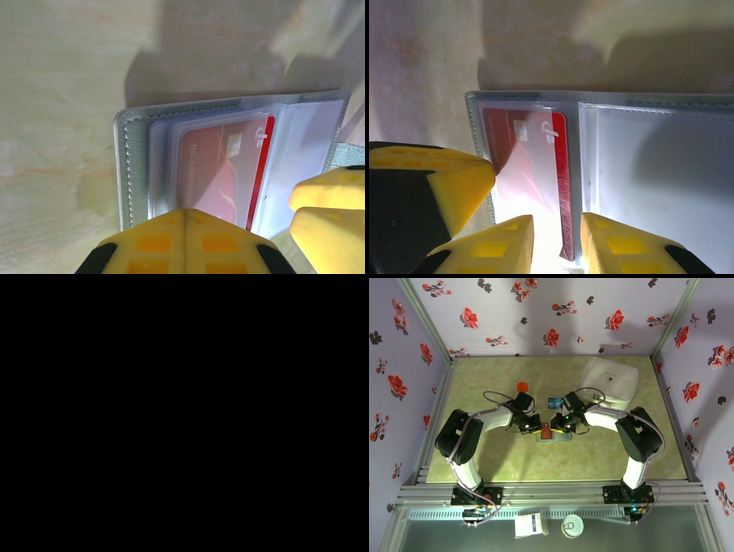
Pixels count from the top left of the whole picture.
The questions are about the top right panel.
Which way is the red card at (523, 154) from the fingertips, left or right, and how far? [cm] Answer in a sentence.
Seen from the wrist camera, the red card at (523, 154) is offset from the fingertips by 1.7 cm to the left.

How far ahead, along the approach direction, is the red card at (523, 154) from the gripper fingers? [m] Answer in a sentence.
Along the gripper's pointing direction, the red card at (523, 154) lies ahead of the fingertips by 0.034 m.

